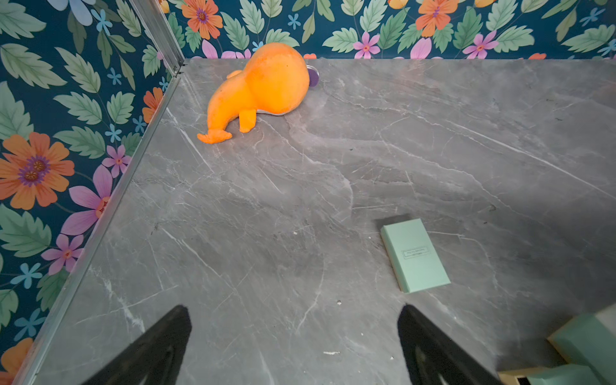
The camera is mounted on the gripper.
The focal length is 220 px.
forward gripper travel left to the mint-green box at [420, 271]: 13 centimeters.
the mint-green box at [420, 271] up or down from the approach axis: Down.
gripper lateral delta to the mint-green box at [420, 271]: Right 15 centimeters.
